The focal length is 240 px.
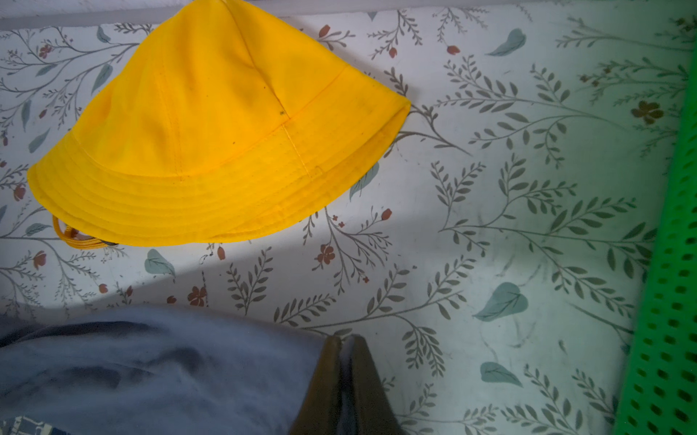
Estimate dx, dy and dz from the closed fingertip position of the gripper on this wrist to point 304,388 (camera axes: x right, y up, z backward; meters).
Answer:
(-0.027, -0.054, -0.061)

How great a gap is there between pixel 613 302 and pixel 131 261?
0.347m

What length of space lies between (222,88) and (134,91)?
3.07 inches

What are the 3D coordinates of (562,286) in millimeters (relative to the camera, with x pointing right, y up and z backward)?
(132, -42, -148)

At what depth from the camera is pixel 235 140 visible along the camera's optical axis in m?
0.180

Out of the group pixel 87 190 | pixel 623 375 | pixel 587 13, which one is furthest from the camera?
pixel 87 190

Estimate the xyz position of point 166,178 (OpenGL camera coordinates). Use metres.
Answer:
(-0.142, 0.026, -0.193)

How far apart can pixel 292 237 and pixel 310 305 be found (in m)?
0.048

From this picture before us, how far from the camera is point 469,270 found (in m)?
0.159

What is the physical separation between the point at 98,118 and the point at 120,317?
16.1 cm

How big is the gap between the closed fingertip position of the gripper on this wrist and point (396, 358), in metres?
0.082

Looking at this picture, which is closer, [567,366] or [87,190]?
[567,366]

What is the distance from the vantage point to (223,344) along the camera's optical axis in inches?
6.62

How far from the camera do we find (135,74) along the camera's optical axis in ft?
0.631

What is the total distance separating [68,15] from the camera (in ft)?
0.963

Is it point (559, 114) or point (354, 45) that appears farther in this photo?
point (354, 45)

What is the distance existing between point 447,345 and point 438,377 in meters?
0.019

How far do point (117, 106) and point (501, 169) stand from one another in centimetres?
30.0

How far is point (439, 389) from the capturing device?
15.3 centimetres

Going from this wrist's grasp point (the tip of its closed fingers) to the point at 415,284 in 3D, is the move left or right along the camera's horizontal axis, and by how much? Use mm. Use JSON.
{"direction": "right", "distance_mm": 47}

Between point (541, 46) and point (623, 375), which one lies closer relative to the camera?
point (623, 375)

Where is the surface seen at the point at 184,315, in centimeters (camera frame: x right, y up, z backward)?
(-11.6, -6.9, -17.6)

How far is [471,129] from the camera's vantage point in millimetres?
171

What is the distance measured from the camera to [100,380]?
18.5 cm

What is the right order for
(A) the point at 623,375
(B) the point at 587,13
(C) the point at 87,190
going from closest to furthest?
(A) the point at 623,375, (B) the point at 587,13, (C) the point at 87,190

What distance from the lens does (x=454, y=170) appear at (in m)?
0.169

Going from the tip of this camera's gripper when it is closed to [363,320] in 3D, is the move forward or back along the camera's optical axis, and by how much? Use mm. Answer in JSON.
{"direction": "forward", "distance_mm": 72}
